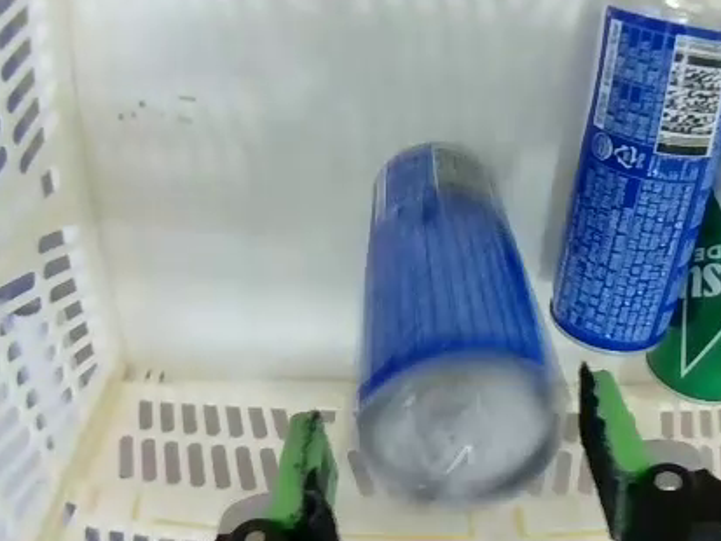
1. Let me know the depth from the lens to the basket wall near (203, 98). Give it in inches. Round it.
Approximately 9 inches.
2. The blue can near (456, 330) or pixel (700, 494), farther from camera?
The blue can near (456, 330) sits farther back.
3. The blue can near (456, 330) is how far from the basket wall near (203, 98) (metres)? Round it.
~0.15 metres
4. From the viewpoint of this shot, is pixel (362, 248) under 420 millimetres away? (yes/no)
yes
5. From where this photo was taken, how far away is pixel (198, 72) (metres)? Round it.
Around 0.23 metres.
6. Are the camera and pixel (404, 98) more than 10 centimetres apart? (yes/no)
yes
